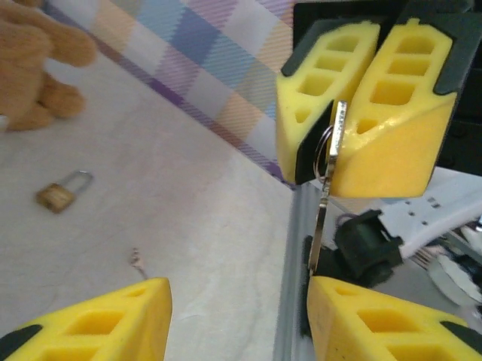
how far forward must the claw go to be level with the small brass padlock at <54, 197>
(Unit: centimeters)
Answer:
20.9 centimeters.
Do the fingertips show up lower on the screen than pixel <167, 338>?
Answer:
No.
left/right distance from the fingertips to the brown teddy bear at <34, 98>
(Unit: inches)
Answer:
9.5 inches to the left.
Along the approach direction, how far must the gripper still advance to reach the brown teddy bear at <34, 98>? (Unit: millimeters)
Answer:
289 millimeters.
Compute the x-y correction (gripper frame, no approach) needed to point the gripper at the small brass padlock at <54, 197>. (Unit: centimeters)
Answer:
19.6 centimeters to the left, 8.1 centimeters down.
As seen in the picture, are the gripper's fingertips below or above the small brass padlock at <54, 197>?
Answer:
Below.
